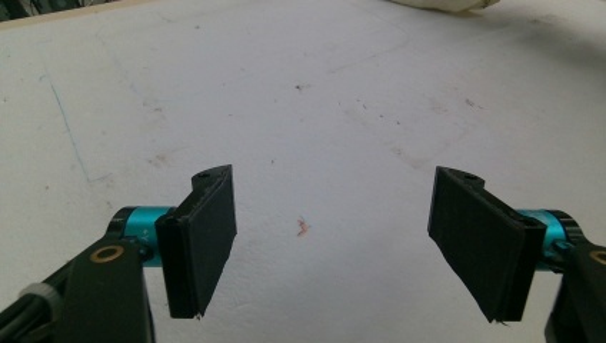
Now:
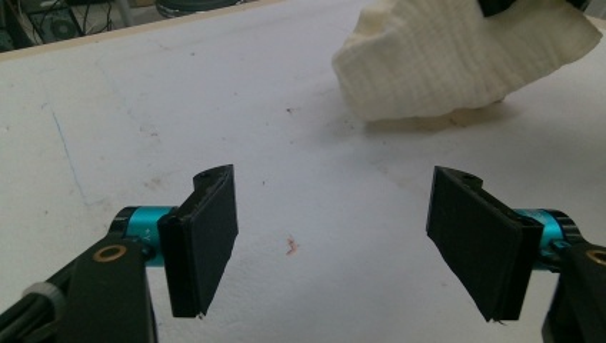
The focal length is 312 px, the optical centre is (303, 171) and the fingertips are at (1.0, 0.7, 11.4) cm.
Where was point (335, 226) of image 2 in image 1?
[347, 207]
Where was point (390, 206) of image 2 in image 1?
[405, 188]
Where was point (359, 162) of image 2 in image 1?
[372, 142]
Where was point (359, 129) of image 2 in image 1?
[372, 108]
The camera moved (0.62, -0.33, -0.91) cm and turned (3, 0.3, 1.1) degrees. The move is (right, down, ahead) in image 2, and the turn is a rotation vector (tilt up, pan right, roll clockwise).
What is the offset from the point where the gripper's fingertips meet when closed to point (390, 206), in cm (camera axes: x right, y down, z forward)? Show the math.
In image 1: (405, 188)
Lens distortion: small
Corrected for the turn = (405, 188) rotated by (-3, -0.3, -1.1) degrees = (404, 202)
Shift in x = 404 - 390 = 14 px
Pixels from centre = 404 - 303 = 101 px
Depth = (focal length * move right - pixels from centre * move ahead) / shift = (312 * 0.62 - 101 * (-0.91)) / 14 = (193.44 - (-91.91)) / 14 = 285.35 / 14 = 20.4 cm
Right of the camera = (x - centre x) * depth / focal length = (390 - 303) * 20.4 / 312 = 5.7 cm
Down from the camera = (y - centre y) * depth / focal length = (206 - 171) * 20.4 / 312 = 2.3 cm
Offset = (right, down, depth) - fingertips = (5.7, 2.3, 20.4) - (1.0, 0.7, 11.4) = (4.7, 1.6, 9.0) cm
Is that point where the fingertips would close? no
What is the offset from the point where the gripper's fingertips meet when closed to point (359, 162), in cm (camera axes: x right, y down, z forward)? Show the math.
In image 1: (372, 142)
Lens distortion: small
Corrected for the turn = (372, 142) rotated by (-3, -0.3, -1.1) degrees = (370, 157)
Shift in x = 370 - 359 = 11 px
Pixels from centre = 370 - 303 = 67 px
Depth = (focal length * move right - pixels from centre * move ahead) / shift = (312 * 0.62 - 67 * (-0.91)) / 11 = (193.44 - (-60.97)) / 11 = 254.41 / 11 = 23.1 cm
Right of the camera = (x - centre x) * depth / focal length = (359 - 303) * 23.1 / 312 = 4.1 cm
Down from the camera = (y - centre y) * depth / focal length = (162 - 171) * 23.1 / 312 = -0.7 cm
Offset = (right, down, depth) - fingertips = (4.1, -0.7, 23.1) - (1.0, 0.7, 11.4) = (3.1, -1.4, 11.7) cm
Is that point where the fingertips would close? no
